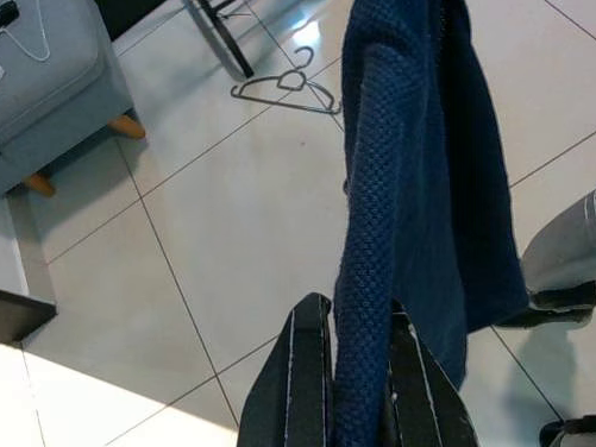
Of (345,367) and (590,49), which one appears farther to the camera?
(590,49)

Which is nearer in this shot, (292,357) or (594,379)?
(292,357)

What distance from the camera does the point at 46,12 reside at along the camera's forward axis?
1.06 m

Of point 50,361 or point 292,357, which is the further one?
point 50,361

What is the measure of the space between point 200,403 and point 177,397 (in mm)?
52

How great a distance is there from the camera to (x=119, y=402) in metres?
1.00

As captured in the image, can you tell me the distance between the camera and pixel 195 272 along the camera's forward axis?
108.2 cm

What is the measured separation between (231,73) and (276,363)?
123.8cm

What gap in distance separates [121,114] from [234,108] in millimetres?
265

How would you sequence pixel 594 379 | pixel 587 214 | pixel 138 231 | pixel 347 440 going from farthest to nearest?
pixel 138 231
pixel 594 379
pixel 587 214
pixel 347 440

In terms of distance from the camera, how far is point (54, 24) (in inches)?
41.02

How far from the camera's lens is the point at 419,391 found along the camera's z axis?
0.07 metres

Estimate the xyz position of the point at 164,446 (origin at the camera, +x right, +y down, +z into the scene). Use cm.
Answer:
(-26.9, 44.9, 94.6)

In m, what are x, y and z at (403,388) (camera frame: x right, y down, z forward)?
(0.016, 0.025, 0.071)

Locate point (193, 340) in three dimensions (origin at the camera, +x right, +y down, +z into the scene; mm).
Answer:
(-224, 250, 1016)

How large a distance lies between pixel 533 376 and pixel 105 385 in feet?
2.81

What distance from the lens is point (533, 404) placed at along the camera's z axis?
31.58 inches

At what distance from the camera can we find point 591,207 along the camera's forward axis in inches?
18.90

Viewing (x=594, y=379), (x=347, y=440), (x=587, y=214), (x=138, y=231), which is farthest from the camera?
(x=138, y=231)

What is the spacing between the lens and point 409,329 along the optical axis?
83 mm

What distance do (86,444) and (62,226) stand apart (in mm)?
525

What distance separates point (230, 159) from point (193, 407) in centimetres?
56.9

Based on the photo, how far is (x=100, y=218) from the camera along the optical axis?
3.847 feet
